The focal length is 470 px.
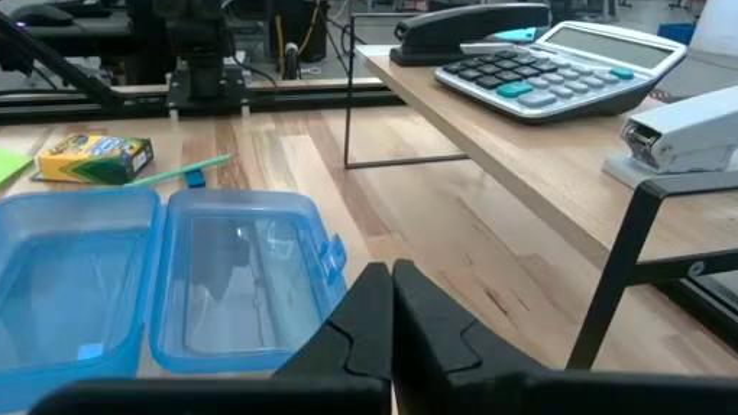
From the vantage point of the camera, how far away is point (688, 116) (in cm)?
23.4

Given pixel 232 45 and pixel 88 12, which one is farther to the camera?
pixel 88 12

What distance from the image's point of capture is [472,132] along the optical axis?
0.301 metres

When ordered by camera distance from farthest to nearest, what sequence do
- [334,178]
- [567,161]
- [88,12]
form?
[88,12], [334,178], [567,161]

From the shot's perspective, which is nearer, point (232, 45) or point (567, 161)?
point (567, 161)

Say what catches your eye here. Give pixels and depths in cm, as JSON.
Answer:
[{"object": "pale stapler", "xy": [709, 126], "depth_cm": 23.3}, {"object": "black stapler", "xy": [466, 28], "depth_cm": 45.0}]

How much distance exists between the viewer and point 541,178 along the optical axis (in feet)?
0.814

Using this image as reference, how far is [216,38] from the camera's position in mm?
653

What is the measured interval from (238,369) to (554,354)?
21.9 cm

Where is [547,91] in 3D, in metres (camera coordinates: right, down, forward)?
(0.120, -0.078, 0.324)

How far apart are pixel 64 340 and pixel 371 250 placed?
252mm

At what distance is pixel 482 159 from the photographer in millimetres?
285

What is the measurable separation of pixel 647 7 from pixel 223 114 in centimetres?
533.6

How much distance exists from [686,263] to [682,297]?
0.258 meters

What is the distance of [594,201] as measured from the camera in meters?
0.227

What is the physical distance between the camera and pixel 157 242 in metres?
0.365

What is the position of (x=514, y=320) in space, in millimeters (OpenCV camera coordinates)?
(111, 86, 368)

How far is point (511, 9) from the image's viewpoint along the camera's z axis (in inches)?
17.86
